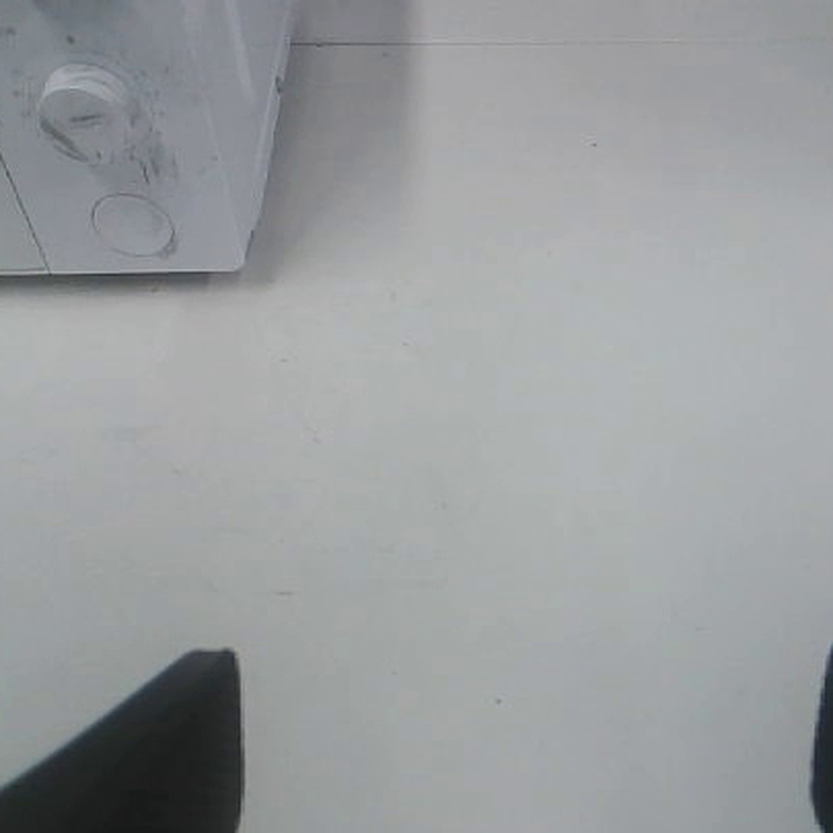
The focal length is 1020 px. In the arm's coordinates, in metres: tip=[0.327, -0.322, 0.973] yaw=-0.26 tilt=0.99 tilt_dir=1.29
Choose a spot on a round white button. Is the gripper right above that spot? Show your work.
Round white button: pixel (134, 227)
Where the gripper would land: below the picture
Gap right in the picture ~ -0.169 m
Gap up in the picture ~ 0.327 m
Picture right, in the arm's axes = (cos(yaw), sin(yaw)) = (cos(-0.26), sin(-0.26)) = (0.966, -0.257)
Picture up, in the arm's axes = (-sin(yaw), cos(yaw)) = (0.257, 0.966)
Move = gap right * picture right + gap up * picture up = -0.169 * (0.966, -0.257) + 0.327 * (0.257, 0.966) = (-0.079, 0.359) m
New position = tip + move = (0.327, -0.322) + (-0.079, 0.359) = (0.248, 0.037) m
Distance to move = sqrt((-0.079)**2 + 0.359**2) = 0.368 m
Lined up (within 0.02 m)? 0.368 >= 0.02, so no
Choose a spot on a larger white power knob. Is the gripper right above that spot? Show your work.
Larger white power knob: pixel (89, 112)
Where the gripper would land: below the picture
Gap right in the picture ~ -0.166 m
Gap up in the picture ~ 0.314 m
Picture right, in the arm's axes = (cos(yaw), sin(yaw)) = (cos(-0.26), sin(-0.26)) = (0.966, -0.257)
Picture up, in the arm's axes = (-sin(yaw), cos(yaw)) = (0.257, 0.966)
Move = gap right * picture right + gap up * picture up = -0.166 * (0.966, -0.257) + 0.314 * (0.257, 0.966) = (-0.080, 0.346) m
New position = tip + move = (0.327, -0.322) + (-0.080, 0.346) = (0.247, 0.024) m
Distance to move = sqrt((-0.080)**2 + 0.346**2) = 0.355 m
Lined up (within 0.02 m)? 0.355 >= 0.02, so no
